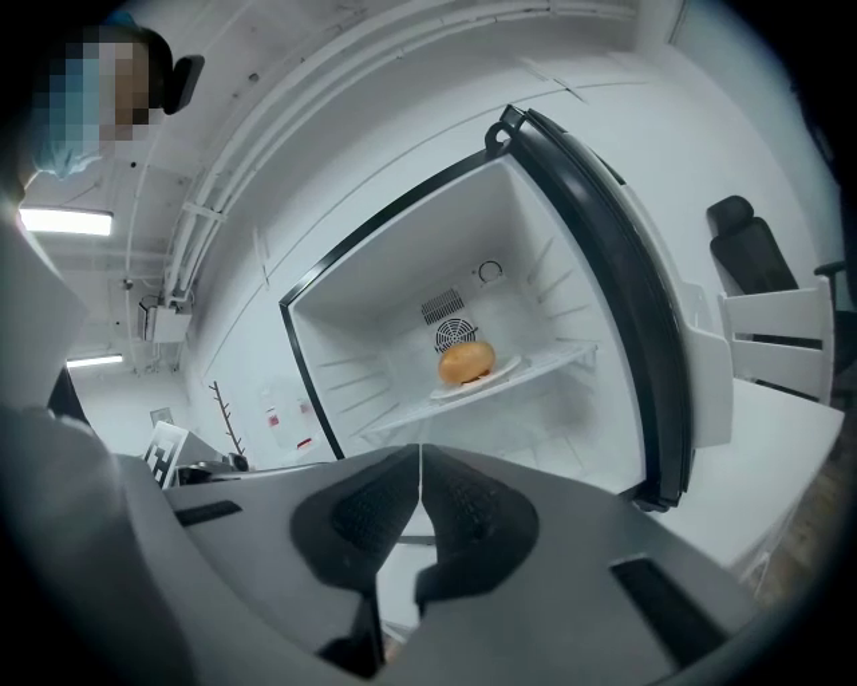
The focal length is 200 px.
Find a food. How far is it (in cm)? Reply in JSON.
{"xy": [465, 363], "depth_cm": 29.8}
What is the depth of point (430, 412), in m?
0.26
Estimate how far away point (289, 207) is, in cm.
121.3
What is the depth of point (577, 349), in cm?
21.4
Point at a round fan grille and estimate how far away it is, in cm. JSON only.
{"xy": [453, 332], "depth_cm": 41.5}
